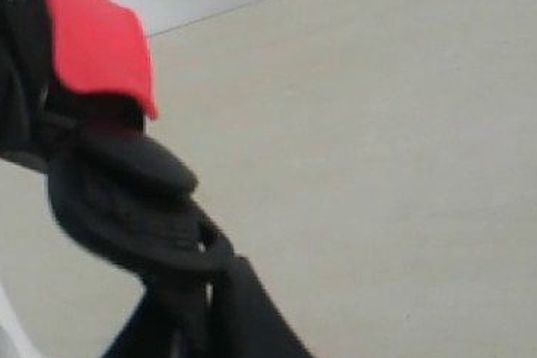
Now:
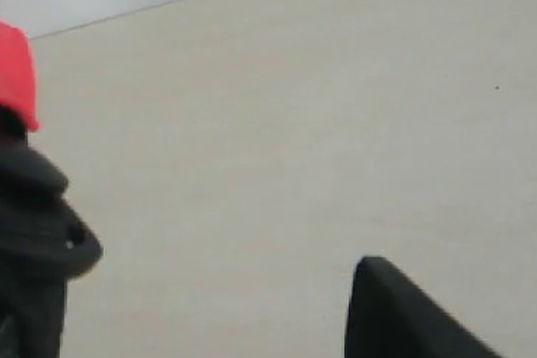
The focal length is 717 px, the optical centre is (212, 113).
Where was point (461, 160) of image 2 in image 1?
[492, 129]
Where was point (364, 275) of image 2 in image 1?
on the gripper
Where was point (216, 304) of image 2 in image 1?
hidden
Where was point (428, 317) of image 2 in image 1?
on the gripper
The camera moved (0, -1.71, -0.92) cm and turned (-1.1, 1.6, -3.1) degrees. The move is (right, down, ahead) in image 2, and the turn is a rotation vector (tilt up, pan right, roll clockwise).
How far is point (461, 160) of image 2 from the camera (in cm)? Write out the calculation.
Match in image 1: (492, 129)
Lens distortion: small
Without the rotation = (492, 129) rotated by (1.1, -1.6, 3.1) degrees = (468, 130)
Parallax in y = 130 - 160 = -30 px
Pixels from centre = 130 - 113 = 17 px
Depth = (focal length × move down - pixels from centre × move ahead) / parallax = (717 × (-1.71) - 17 × (-0.92)) / (-30) = (-1226.07 - (-15.64)) / (-30) = -1210.43 / (-30) = 40.3 cm
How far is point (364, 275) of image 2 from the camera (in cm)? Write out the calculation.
Match in image 1: it moves with the camera, so can't triangulate
Estimated depth ≈ 11.0 cm
